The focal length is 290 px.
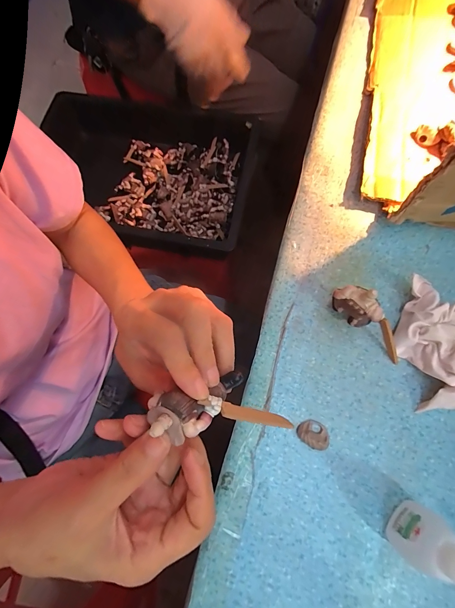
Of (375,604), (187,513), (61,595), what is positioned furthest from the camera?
(61,595)

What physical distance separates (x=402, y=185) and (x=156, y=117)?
609 millimetres

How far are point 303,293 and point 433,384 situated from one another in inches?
4.95

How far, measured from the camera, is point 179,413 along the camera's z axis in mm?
153

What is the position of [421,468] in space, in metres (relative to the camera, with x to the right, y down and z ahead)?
(0.146, 0.124, 0.221)

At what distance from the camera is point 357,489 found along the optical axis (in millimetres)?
219

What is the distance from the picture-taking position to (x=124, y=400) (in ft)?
1.47

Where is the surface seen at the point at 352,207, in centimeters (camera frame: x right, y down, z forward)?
(12.3, -9.4, 28.8)

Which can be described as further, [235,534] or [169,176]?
[169,176]

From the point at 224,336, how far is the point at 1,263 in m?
0.20

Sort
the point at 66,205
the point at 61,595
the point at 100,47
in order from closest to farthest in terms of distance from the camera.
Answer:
the point at 66,205
the point at 100,47
the point at 61,595

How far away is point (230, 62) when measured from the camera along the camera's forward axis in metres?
0.47

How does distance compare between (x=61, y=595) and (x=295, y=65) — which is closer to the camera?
(x=295, y=65)

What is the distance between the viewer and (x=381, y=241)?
273 mm

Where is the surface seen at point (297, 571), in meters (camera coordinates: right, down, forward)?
(0.049, 0.186, 0.205)

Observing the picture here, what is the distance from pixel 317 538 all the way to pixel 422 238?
0.26 metres

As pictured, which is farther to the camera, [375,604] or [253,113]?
[253,113]

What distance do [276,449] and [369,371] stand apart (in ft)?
0.33

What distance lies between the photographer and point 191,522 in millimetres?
151

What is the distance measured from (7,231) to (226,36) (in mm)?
442

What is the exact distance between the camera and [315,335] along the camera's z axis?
0.827 feet

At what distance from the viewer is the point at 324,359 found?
0.25 metres

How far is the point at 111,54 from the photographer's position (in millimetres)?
607
